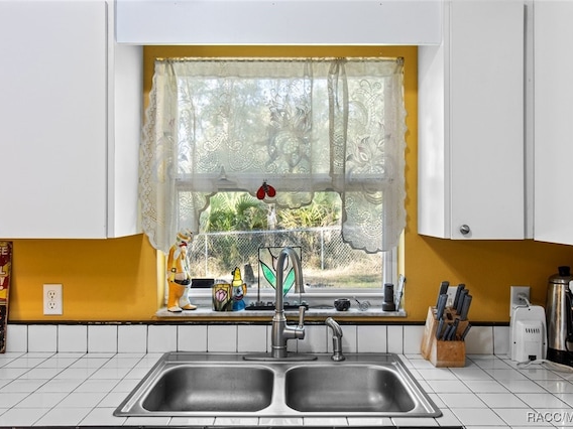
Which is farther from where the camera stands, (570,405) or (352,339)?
(352,339)

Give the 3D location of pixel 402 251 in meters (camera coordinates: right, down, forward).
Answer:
(0.48, 0.15, 2.16)

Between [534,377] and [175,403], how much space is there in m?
1.27

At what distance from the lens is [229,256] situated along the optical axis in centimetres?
222

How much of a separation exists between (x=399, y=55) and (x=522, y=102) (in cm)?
54

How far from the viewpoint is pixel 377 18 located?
1845mm

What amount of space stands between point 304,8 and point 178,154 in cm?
75

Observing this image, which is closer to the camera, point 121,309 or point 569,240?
point 569,240

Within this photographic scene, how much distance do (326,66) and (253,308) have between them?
3.38ft

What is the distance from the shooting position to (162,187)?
82.1 inches

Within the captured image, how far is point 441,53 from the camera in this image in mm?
1815

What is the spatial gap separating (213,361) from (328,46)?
1.31 m

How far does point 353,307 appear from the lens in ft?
7.16

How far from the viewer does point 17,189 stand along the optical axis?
1.74 meters

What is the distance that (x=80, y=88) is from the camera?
1.74 m

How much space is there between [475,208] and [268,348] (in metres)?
0.95

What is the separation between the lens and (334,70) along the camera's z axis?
210cm

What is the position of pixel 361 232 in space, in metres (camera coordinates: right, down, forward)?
(0.30, 0.07, 2.10)

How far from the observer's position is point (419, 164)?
2095 millimetres

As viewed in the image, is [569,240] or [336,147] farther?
[336,147]

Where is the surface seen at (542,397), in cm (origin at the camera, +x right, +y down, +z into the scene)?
(78, 56, 161)
